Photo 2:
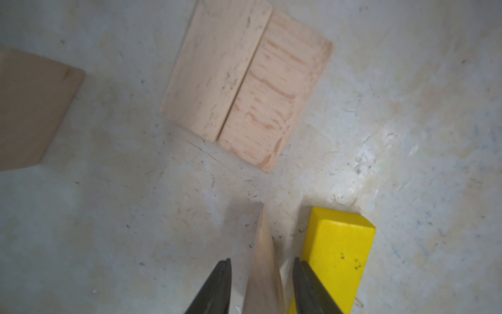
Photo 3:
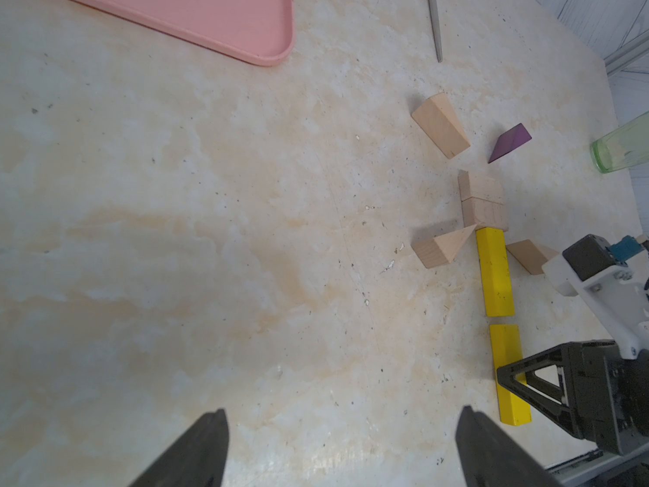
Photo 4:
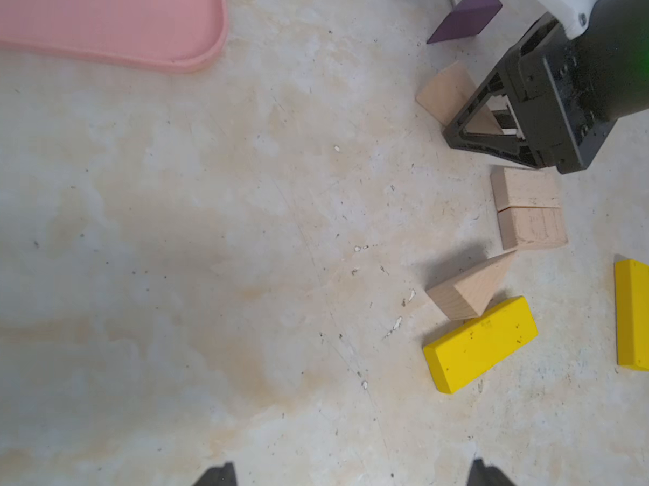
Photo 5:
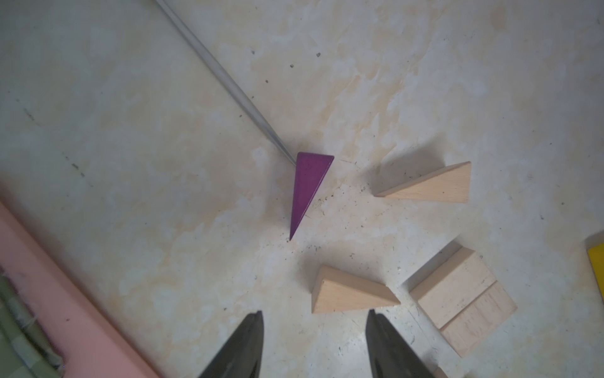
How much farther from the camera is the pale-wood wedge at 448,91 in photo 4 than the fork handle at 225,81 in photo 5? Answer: 9.1 cm
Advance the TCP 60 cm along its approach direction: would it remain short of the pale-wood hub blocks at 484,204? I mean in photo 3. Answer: no
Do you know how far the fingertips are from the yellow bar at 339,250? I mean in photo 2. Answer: 4.4 cm
